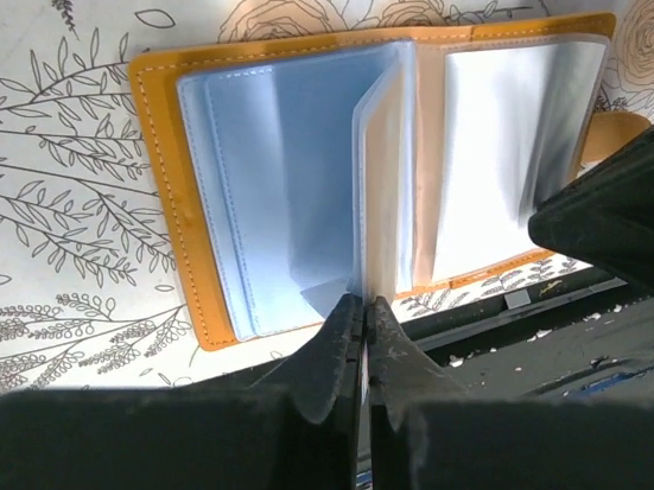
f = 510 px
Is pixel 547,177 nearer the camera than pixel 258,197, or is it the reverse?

Pixel 258,197

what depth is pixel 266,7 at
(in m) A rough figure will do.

0.14 metres

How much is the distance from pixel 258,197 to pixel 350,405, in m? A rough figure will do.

0.10 metres

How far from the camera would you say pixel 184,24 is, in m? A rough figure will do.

0.14 metres

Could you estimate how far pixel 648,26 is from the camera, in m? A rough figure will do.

0.18 metres

